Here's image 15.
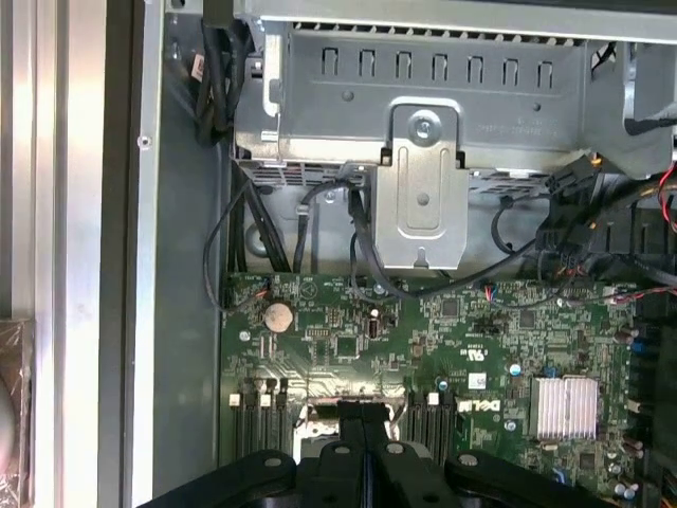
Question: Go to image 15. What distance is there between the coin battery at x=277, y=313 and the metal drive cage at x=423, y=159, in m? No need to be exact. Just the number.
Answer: 0.15

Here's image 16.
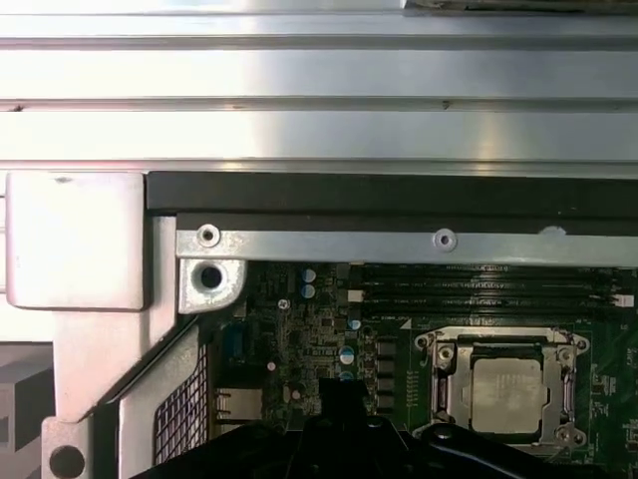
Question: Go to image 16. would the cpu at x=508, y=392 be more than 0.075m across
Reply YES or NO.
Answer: NO

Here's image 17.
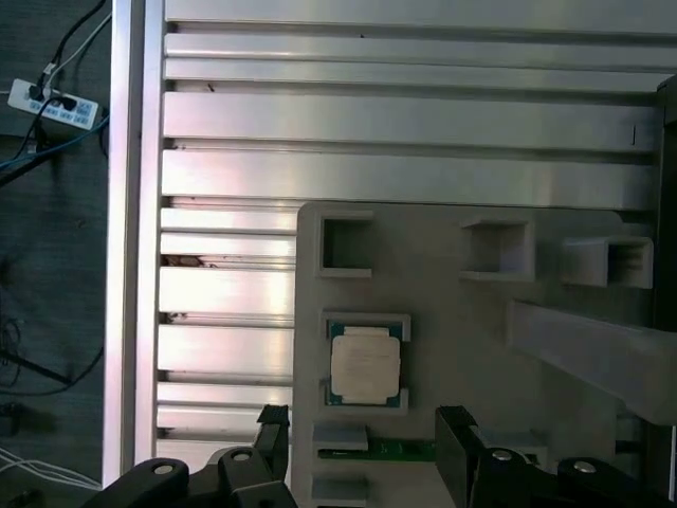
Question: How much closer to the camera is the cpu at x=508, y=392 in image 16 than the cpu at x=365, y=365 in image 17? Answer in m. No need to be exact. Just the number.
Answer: 0.04

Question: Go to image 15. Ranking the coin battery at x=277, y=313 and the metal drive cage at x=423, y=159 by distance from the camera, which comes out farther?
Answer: coin battery

